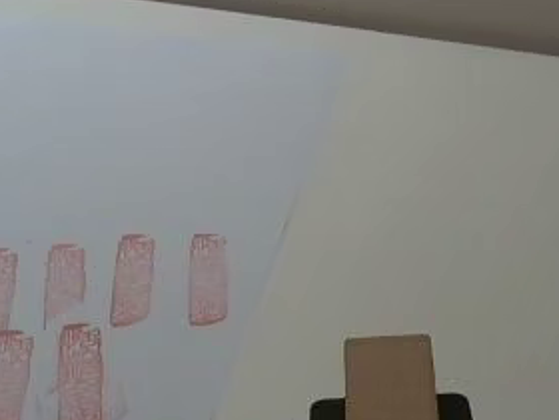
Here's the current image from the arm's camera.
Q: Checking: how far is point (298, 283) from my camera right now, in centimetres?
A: 26.9
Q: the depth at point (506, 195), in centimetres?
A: 29.1
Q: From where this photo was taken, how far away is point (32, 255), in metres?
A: 0.284
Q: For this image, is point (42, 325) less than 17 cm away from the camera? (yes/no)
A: no
